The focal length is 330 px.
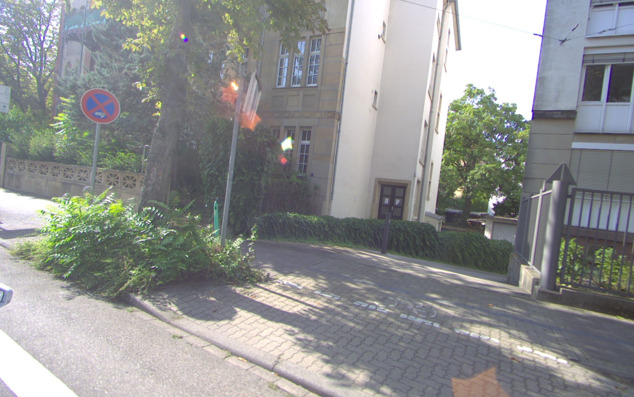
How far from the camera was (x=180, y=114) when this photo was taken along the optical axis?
556 cm

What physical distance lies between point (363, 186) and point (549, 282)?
13249 mm

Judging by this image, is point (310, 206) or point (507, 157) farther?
point (507, 157)

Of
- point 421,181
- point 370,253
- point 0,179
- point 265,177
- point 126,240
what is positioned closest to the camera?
point 126,240

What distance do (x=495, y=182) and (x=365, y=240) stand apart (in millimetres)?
19078

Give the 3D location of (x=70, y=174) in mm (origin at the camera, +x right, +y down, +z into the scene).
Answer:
(-9688, -1229, 12743)

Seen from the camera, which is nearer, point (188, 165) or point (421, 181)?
point (188, 165)

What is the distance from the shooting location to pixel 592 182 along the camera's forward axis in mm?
10419

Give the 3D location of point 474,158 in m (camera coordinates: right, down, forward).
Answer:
(14.79, -4.44, 30.99)

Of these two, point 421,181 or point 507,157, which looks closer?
point 421,181

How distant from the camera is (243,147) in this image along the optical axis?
328 inches

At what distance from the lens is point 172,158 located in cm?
555

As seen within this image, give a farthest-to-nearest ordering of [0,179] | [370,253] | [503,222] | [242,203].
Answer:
[503,222] > [0,179] > [370,253] > [242,203]

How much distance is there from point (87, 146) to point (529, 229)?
53.9 feet

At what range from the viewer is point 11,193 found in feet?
44.1

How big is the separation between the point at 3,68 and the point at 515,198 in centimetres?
4025

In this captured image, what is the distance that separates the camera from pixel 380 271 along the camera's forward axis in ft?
22.5

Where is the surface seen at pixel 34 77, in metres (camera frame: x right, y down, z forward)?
(-23.36, -10.24, 26.79)

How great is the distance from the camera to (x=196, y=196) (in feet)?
47.7

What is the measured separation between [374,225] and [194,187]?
7775 millimetres

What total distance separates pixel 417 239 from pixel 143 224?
1106cm

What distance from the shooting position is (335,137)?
14648mm

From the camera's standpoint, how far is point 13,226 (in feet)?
26.2
